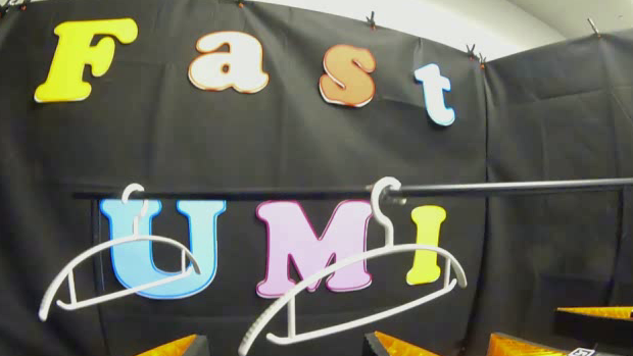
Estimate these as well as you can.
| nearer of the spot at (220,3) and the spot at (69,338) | The spot at (69,338). |
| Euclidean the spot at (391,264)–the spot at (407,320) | 25.5 centimeters. |
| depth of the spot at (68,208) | 68.0 centimeters. |
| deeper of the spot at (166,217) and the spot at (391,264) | The spot at (391,264). |
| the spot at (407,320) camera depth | 102.1 centimeters. |
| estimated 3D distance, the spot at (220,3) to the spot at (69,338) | 127.9 centimeters. |
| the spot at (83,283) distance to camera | 66.7 centimeters. |
